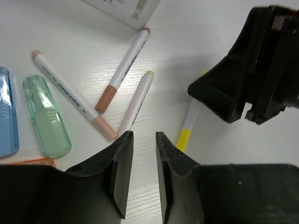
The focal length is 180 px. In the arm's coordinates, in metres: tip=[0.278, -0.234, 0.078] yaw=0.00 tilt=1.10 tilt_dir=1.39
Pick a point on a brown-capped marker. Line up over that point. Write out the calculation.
Brown-capped marker: at (123, 70)
Where the gripper would land: (125, 138)
Offset right in the image ≈ -0.006 m
Offset up in the image ≈ 0.080 m
Image right, in the arm's axes = (cos(yaw), sin(yaw)) = (cos(0.00), sin(0.00)) = (1.000, 0.000)
Image up, in the arm's axes = (-sin(yaw), cos(yaw)) = (0.000, 1.000)
Move = offset right · image right + offset up · image up = -0.006 · (1.000, 0.000) + 0.080 · (0.000, 1.000) = (-0.006, 0.080) m
Goal = tip + move = (0.278, -0.234) + (-0.006, 0.080) = (0.272, -0.154) m
Length of the move = √((-0.006)² + 0.080²) = 0.080 m
Lined up before the move (within 0.02 m)? 0.080 ≥ 0.02, so no
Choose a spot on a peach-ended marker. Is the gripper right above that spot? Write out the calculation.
Peach-ended marker: at (70, 93)
Where the gripper would land: (125, 138)
Offset right in the image ≈ -0.062 m
Offset up in the image ≈ 0.046 m
Image right, in the arm's axes = (cos(yaw), sin(yaw)) = (cos(0.00), sin(0.00)) = (1.000, 0.000)
Image up, in the arm's axes = (-sin(yaw), cos(yaw)) = (0.000, 1.000)
Move = offset right · image right + offset up · image up = -0.062 · (1.000, 0.000) + 0.046 · (0.000, 1.000) = (-0.062, 0.046) m
Goal = tip + move = (0.278, -0.234) + (-0.062, 0.046) = (0.216, -0.188) m
Length of the move = √((-0.062)² + 0.046²) = 0.077 m
Lined up (within 0.02 m)? 0.077 ≥ 0.02, so no
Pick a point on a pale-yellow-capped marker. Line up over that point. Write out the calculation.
Pale-yellow-capped marker: at (136, 103)
Where the gripper would land: (125, 138)
Offset right in the image ≈ 0.011 m
Offset up in the image ≈ 0.042 m
Image right, in the arm's axes = (cos(yaw), sin(yaw)) = (cos(0.00), sin(0.00)) = (1.000, 0.000)
Image up, in the arm's axes = (-sin(yaw), cos(yaw)) = (0.000, 1.000)
Move = offset right · image right + offset up · image up = 0.011 · (1.000, 0.000) + 0.042 · (0.000, 1.000) = (0.011, 0.042) m
Goal = tip + move = (0.278, -0.234) + (0.011, 0.042) = (0.289, -0.192) m
Length of the move = √(0.011² + 0.042²) = 0.043 m
Lined up before the move (within 0.02 m)? 0.043 ≥ 0.02, so no
